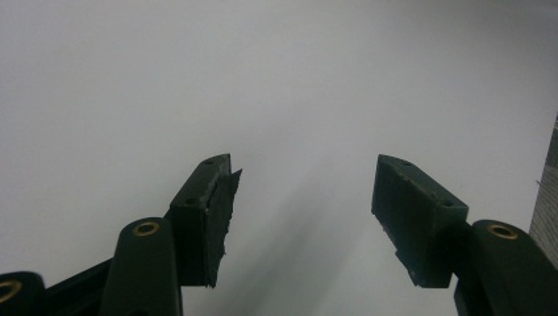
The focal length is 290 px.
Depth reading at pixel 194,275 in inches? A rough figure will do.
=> Around 3 inches.
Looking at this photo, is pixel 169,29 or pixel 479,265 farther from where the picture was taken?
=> Pixel 169,29.
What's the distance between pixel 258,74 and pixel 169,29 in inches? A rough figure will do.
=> Around 4 inches.
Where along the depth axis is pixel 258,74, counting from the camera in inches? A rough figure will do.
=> Around 9 inches.
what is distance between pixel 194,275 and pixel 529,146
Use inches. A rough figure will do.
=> Around 10 inches.
